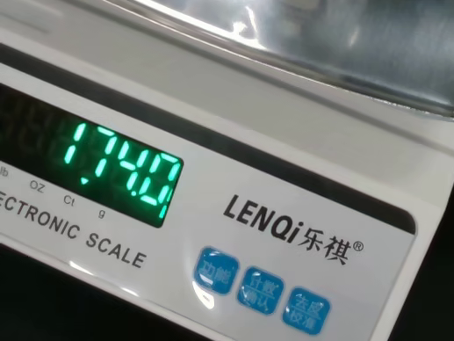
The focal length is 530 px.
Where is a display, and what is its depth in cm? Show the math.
Location: (123, 169)
Opposite edges: (68, 190), (96, 124)
Apparent span = √((96 − 68)² + (190 − 124)²) = 72 px
True span ≈ 2.5 cm
Distance = focal length × true span / apparent span = 530 × 2.5 / 72 = 18.4 cm
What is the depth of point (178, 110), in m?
0.176
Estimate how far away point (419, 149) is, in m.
0.171
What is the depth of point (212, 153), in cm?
17.5
